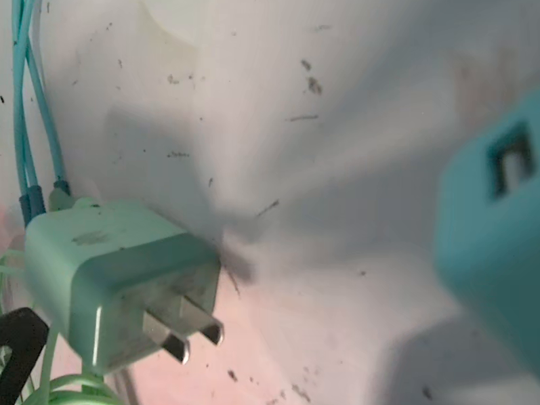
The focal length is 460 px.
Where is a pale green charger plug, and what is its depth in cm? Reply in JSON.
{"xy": [122, 277], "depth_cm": 11.3}
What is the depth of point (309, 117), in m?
0.11
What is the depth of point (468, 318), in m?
0.09
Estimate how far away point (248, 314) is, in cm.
13.1
